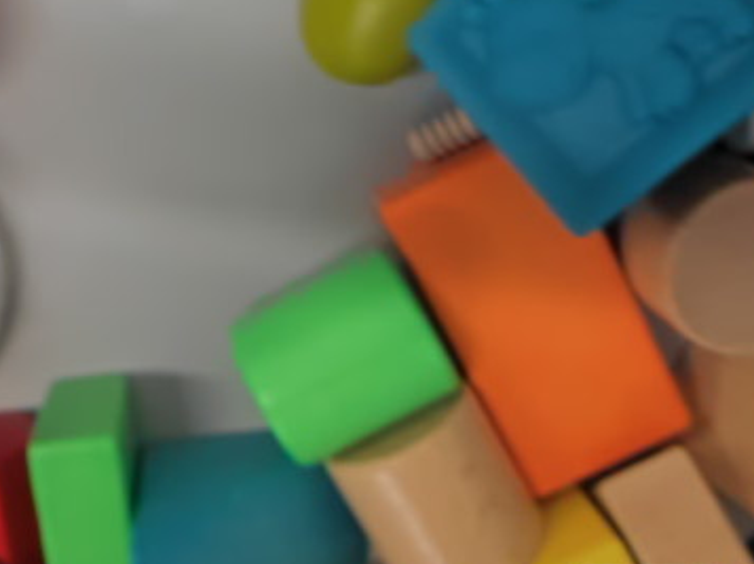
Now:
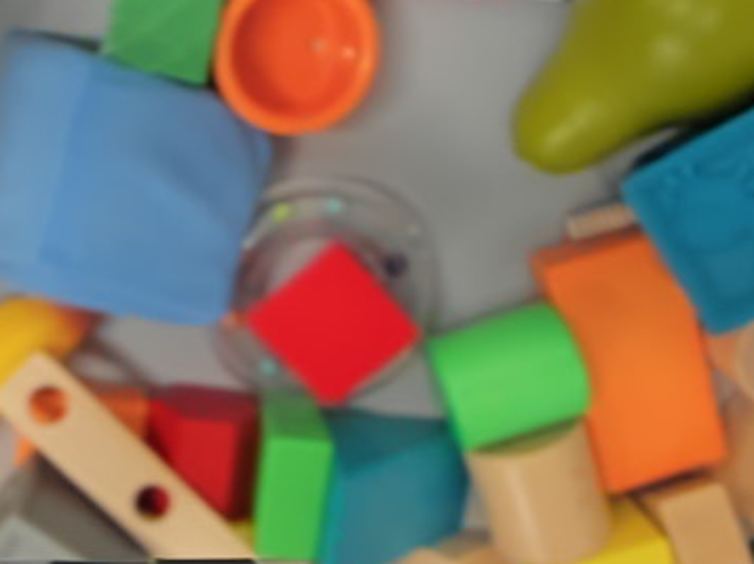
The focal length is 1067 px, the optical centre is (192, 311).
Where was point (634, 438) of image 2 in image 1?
[557, 415]
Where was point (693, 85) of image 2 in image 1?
out of view
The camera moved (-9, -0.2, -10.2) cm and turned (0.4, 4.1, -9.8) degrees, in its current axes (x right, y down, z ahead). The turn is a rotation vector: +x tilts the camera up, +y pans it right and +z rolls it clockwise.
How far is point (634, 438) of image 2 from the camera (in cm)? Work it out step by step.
Same point in image 1: (557, 415)
Lens distortion: small
With the camera's turn undone = (557, 415) rotated by (-0.4, -4.1, 9.8) degrees = (451, 473)
Disparity in x = 451 − 634 = -183 px
Pixels from centre = 451 − 192 = 259 px
Depth = (focal length × move right − pixels from centre × move ahead) / disparity = (1067 × (-9) − 259 × (-10.2)) / (-183) = (-9603 − (-2641.8)) / (-183) = -6961.2 / (-183) = 38.0 cm
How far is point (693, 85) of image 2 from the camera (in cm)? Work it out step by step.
Same point in image 1: out of view, so can't triangulate
Depth by eye ≈ 31.3 cm
